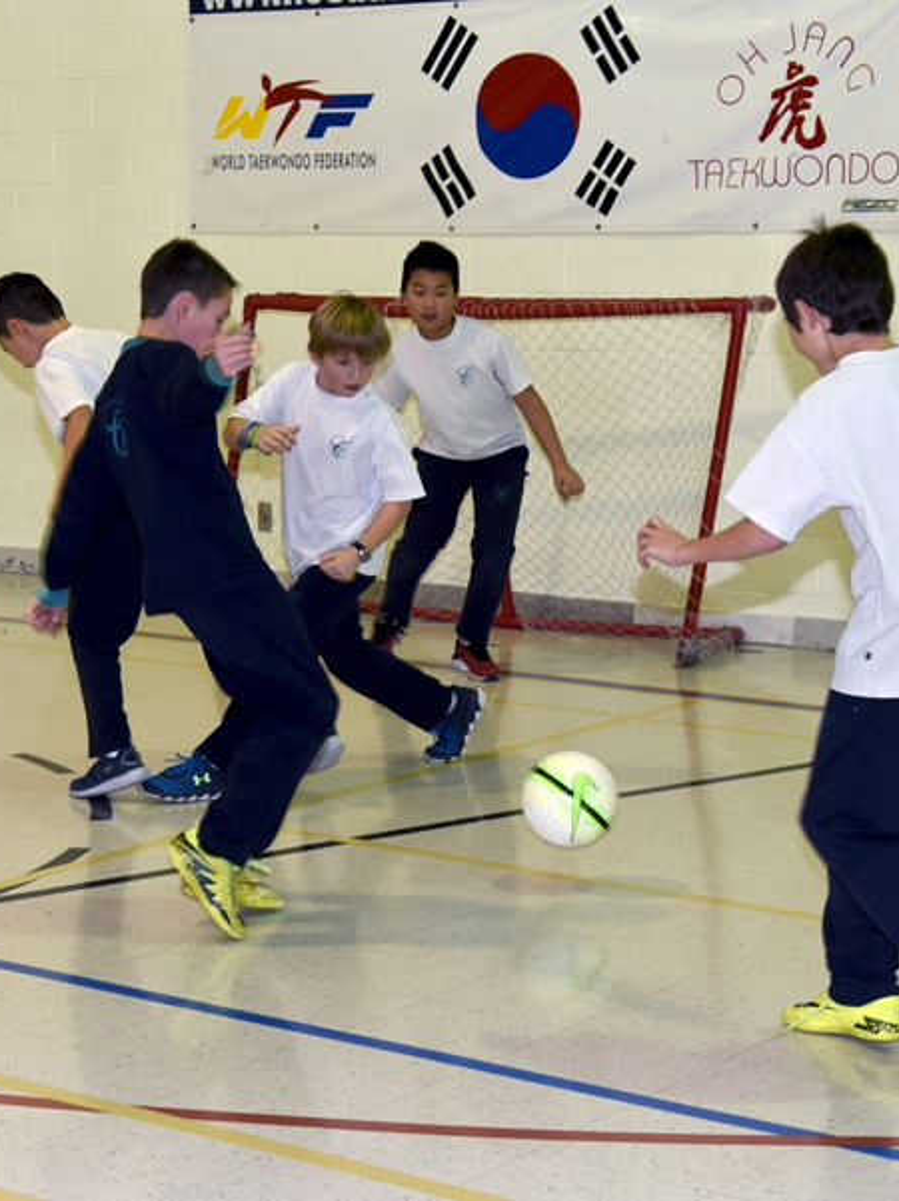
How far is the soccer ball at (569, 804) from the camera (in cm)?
481.2
